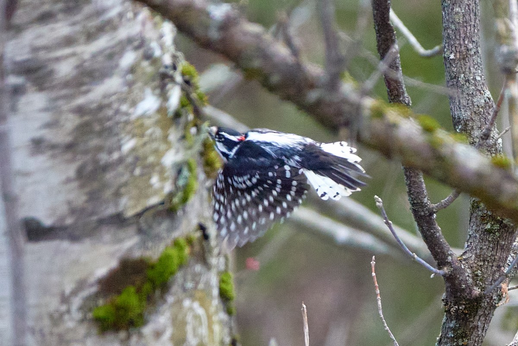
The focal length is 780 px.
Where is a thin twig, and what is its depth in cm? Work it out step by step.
Pixel: (401, 242)
Edge pixels: (374, 197), (441, 275)
Apparent size = √((441 - 374)² + (275 - 197)²) = 103 px
Physical size ≈ 8.6 cm
Depth = focal length · physical size / apparent size = 780 · 8.6 / 103 = 65.1 cm
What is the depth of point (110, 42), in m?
0.559
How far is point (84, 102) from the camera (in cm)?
55.1
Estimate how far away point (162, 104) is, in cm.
58.5
